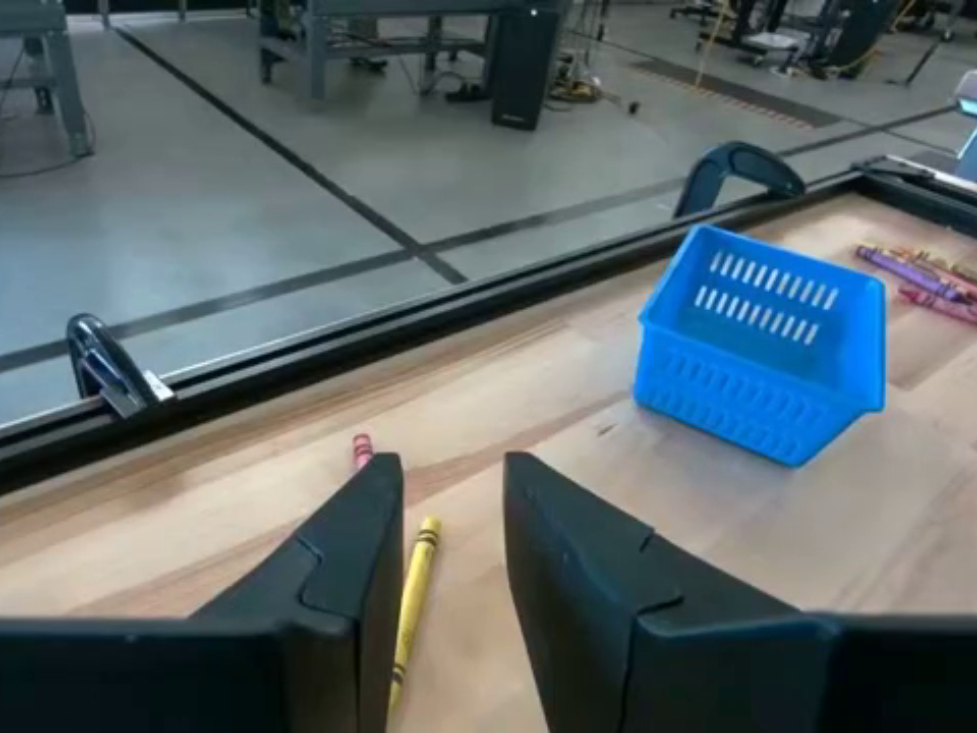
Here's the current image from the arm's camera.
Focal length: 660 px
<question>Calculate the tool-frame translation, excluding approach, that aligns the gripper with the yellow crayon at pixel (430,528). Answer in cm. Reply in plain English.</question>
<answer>It's 0.4 cm right and 10.4 cm down in the gripper's frame.</answer>
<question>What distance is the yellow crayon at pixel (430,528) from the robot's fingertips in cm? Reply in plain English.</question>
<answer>About 17.9 cm straight-line.</answer>
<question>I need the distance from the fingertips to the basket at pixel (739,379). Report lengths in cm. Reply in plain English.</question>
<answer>Close to 26.4 cm.</answer>
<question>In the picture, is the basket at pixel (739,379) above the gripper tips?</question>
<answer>Yes.</answer>
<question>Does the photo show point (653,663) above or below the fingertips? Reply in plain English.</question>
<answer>Point (653,663) appears below the fingertips in the photo.</answer>
